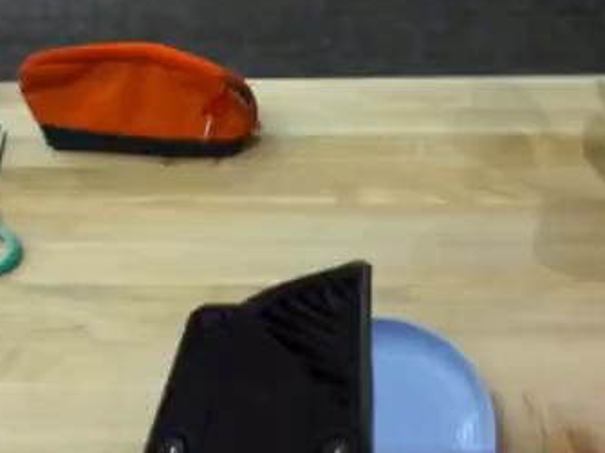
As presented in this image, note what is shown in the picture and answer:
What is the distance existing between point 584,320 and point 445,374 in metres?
0.123

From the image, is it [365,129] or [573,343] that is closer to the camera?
[573,343]

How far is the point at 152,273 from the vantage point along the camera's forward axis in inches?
23.23

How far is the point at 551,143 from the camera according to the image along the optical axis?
2.050 ft

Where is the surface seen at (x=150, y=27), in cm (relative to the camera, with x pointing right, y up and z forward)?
(-51.0, 67.6, 230.0)

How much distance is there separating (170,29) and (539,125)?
1.859 meters

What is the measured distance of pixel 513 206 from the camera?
58.3 cm

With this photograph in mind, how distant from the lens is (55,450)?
50.3 centimetres

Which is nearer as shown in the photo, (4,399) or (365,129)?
(4,399)

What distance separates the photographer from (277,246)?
0.590m

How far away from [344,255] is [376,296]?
52mm

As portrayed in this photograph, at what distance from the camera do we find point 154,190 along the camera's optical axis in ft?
2.133

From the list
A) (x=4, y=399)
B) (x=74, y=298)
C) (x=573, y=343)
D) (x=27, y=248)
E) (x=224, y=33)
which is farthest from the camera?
(x=224, y=33)

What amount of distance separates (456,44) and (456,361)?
176.2 cm

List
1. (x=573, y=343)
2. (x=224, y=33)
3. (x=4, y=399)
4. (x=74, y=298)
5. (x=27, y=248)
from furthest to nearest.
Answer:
(x=224, y=33) → (x=27, y=248) → (x=74, y=298) → (x=4, y=399) → (x=573, y=343)

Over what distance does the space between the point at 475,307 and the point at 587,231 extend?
12.8 centimetres

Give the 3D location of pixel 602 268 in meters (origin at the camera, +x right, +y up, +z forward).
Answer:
(0.252, -0.035, 0.530)

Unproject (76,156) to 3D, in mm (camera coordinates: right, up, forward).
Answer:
(-227, 72, 695)

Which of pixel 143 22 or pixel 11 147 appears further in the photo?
pixel 143 22

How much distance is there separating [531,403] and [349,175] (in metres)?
0.270

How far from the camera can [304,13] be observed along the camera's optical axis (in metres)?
2.247

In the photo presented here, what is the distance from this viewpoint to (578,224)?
0.561 meters

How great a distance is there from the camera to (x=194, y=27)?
2272mm
